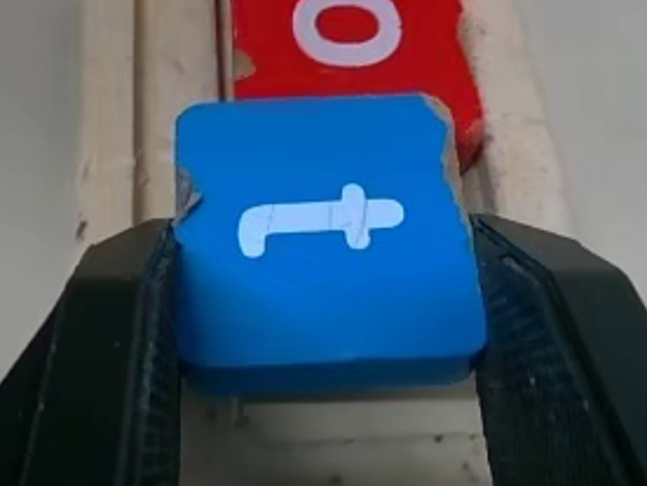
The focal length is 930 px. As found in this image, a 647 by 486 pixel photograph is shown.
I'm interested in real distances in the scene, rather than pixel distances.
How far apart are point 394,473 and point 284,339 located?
0.023m

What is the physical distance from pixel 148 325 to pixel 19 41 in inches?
2.84

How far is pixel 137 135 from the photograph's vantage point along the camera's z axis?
120 millimetres

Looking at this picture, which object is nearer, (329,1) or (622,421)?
(622,421)

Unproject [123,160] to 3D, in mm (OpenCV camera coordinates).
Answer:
(-26, -11, 117)

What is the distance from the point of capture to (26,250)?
116 millimetres

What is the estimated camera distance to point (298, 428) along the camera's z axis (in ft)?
0.335

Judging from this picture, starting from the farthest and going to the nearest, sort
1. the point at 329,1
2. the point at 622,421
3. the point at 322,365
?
1. the point at 329,1
2. the point at 322,365
3. the point at 622,421

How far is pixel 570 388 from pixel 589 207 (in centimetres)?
5.9

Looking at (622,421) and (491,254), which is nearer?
(622,421)

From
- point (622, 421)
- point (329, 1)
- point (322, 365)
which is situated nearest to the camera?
point (622, 421)

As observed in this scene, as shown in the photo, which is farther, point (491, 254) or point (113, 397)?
point (491, 254)

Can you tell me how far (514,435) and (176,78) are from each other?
66 mm

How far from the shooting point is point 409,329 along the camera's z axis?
8.9cm

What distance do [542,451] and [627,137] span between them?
0.067 meters

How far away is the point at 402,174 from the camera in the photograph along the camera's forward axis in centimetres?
9.7

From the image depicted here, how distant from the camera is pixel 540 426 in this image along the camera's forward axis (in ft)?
0.257

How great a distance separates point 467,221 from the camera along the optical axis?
0.096 meters

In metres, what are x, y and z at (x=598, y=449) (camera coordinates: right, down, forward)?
(0.019, 0.014, 0.067)

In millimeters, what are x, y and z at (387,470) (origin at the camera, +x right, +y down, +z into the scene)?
(7, 24, 101)

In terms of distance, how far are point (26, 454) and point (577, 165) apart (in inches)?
3.48

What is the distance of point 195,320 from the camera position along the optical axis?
8.9 centimetres

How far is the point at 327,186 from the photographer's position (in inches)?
3.78
